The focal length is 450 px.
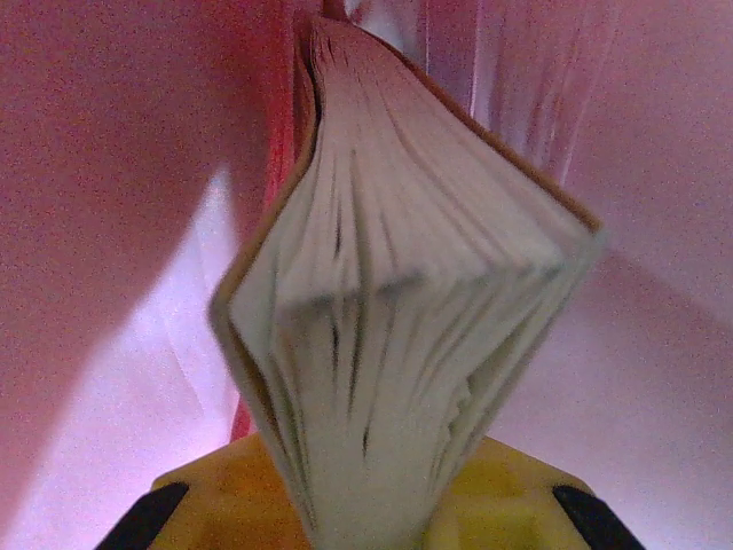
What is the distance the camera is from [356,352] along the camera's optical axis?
2.05 inches

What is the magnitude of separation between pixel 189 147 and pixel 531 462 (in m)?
0.098

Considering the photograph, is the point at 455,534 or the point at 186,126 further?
the point at 186,126

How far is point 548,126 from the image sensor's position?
3.85 inches

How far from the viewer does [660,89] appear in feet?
0.272

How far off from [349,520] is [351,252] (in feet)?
0.115

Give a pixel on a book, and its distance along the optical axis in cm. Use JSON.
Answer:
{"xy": [400, 288], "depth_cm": 4.9}

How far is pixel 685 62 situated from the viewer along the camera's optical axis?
0.262 ft

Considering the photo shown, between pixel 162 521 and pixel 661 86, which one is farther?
pixel 661 86

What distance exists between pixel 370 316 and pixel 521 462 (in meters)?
0.040

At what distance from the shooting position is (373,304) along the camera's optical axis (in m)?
0.049

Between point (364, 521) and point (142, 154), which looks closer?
point (364, 521)

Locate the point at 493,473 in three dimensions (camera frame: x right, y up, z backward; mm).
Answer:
(20, -31, -70)

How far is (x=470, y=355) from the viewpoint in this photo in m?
0.056

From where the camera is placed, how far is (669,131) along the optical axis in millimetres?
83

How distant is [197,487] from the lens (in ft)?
0.207

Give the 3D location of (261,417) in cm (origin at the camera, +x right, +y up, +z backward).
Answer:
(-1.3, -1.8, -5.7)

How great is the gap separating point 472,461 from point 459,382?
2.2 centimetres
